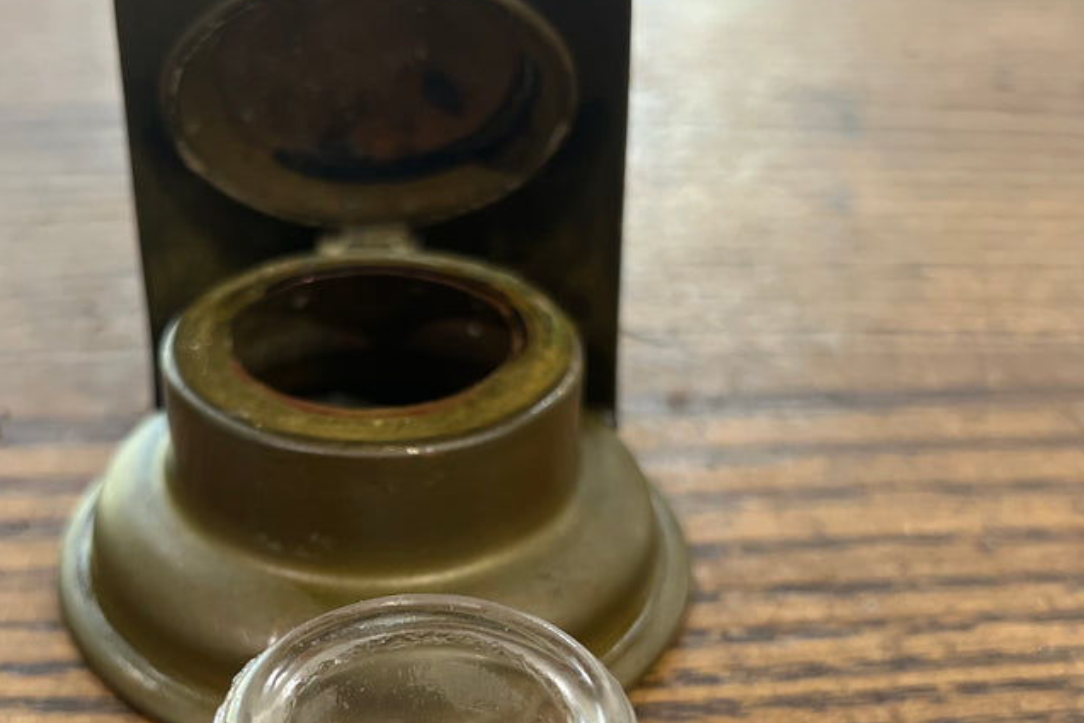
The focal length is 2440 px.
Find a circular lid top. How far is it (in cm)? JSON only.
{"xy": [370, 94], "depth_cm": 30.4}
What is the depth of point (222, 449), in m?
0.281
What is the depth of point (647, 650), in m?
0.296
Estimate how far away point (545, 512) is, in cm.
29.0
